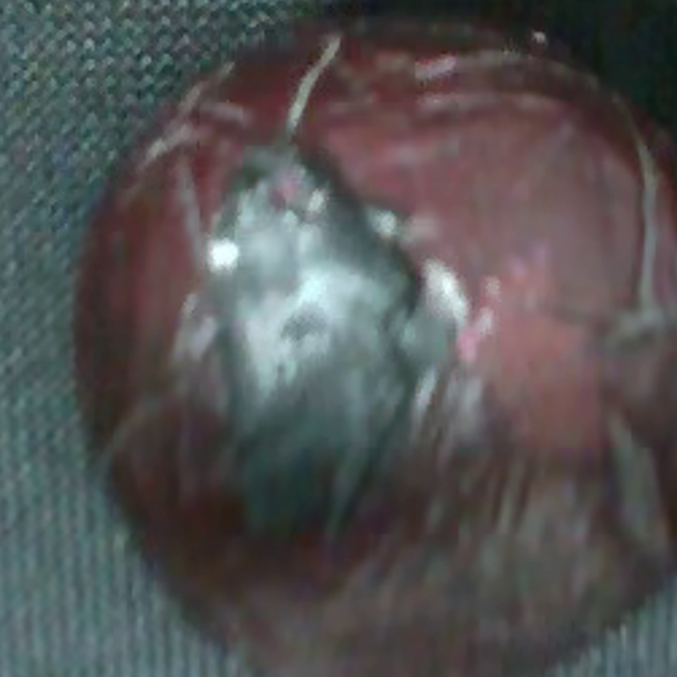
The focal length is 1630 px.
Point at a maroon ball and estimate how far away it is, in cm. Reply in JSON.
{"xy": [408, 360], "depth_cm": 11.9}
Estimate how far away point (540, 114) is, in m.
0.128
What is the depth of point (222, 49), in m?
0.165
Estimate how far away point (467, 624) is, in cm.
12.8
